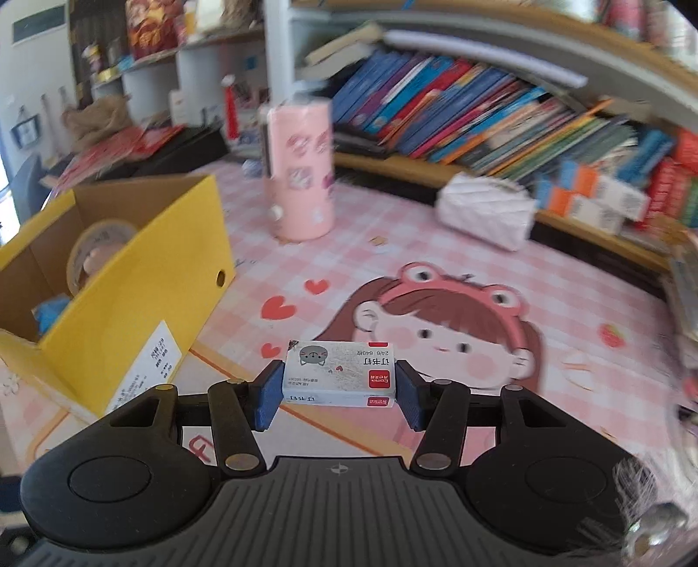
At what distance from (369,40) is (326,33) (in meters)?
0.165

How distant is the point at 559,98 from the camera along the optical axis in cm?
33.5

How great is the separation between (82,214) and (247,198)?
10.21 inches

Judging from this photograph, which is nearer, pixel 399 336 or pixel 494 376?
pixel 494 376

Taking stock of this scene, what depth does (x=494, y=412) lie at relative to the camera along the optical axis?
8.3cm

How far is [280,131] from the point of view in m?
0.302

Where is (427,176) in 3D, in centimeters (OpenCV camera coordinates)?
(13.6, -17.4, 46.6)

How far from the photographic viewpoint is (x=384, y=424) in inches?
8.37

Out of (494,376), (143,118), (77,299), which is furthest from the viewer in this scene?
(143,118)

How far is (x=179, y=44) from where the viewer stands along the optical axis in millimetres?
612

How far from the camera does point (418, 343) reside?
0.883ft

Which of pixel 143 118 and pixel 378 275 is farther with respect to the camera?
pixel 143 118

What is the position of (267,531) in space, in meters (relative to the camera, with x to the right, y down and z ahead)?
(-0.011, 0.037, 0.038)

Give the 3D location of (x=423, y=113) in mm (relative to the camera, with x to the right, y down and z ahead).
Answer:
(139, -289, 464)

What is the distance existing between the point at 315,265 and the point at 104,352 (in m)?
0.236

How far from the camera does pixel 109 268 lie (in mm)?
162

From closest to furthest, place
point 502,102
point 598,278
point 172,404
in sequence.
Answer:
point 172,404 < point 598,278 < point 502,102

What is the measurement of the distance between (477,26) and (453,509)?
593 mm

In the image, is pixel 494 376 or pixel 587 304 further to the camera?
pixel 587 304

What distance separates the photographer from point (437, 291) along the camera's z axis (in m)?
0.320

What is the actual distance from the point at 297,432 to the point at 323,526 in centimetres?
18.1

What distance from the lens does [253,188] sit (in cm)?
52.1

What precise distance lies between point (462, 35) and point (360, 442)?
0.591 m
